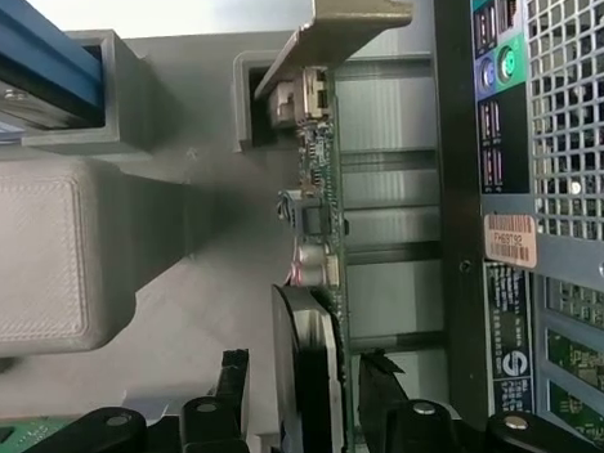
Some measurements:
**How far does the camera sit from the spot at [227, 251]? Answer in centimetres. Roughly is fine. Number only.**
21

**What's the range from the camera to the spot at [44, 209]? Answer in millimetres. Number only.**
70

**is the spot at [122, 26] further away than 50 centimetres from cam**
No.

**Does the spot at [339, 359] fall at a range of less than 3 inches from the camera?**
No.

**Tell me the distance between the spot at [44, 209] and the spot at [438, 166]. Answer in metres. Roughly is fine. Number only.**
0.17

